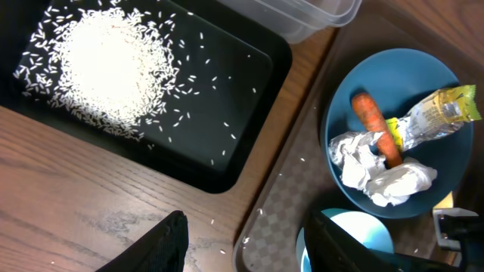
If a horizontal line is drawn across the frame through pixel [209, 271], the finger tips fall above it.
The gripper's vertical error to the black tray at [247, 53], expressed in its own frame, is 3 centimeters up.
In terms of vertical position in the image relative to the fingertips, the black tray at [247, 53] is further up.
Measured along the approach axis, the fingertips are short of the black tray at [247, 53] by 24 centimeters.
